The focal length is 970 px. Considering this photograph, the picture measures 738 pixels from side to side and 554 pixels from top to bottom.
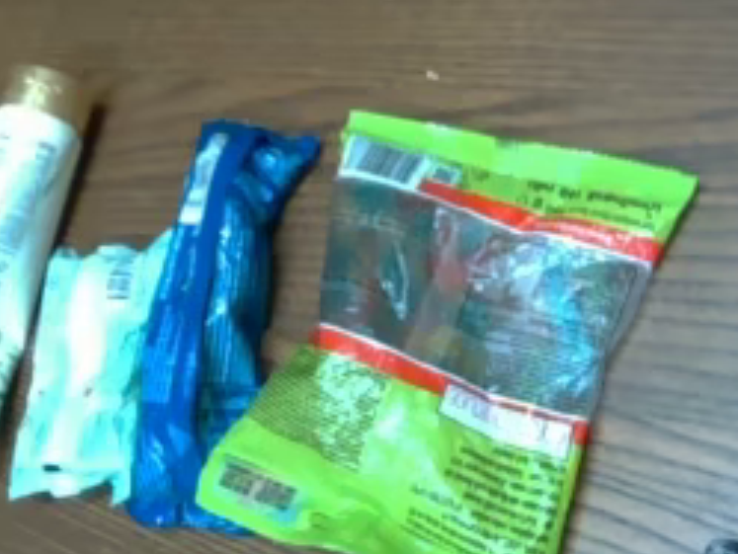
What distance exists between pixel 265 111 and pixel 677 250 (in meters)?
0.203

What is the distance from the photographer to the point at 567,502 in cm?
34.9

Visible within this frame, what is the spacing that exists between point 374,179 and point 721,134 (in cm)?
13.0

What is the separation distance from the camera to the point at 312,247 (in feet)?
1.437

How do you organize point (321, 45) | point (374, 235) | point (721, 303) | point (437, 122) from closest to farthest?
1. point (721, 303)
2. point (374, 235)
3. point (437, 122)
4. point (321, 45)

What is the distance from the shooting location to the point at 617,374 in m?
0.368

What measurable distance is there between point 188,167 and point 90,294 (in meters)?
0.086

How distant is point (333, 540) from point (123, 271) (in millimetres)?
162

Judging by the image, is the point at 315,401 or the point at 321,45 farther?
the point at 321,45

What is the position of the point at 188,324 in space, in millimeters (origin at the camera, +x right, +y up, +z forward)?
(-77, -20, 403)

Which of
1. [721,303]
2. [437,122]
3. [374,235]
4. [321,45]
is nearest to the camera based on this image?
[721,303]

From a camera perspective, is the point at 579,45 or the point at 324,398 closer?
the point at 324,398

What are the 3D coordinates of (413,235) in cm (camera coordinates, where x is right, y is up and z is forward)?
(1.6, 1.7, 38.9)

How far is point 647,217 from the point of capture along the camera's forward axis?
369 mm

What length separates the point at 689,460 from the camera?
0.351 meters

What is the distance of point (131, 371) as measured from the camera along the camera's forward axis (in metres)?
0.418

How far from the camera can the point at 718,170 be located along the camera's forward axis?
375 mm

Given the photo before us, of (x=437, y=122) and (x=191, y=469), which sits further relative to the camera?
(x=437, y=122)

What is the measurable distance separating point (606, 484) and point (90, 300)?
235mm

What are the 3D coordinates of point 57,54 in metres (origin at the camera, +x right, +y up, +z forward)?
(-0.187, 0.133, 0.552)

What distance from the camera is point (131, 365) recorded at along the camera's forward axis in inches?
16.54

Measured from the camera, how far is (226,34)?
0.497 meters

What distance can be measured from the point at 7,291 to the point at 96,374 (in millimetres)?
87
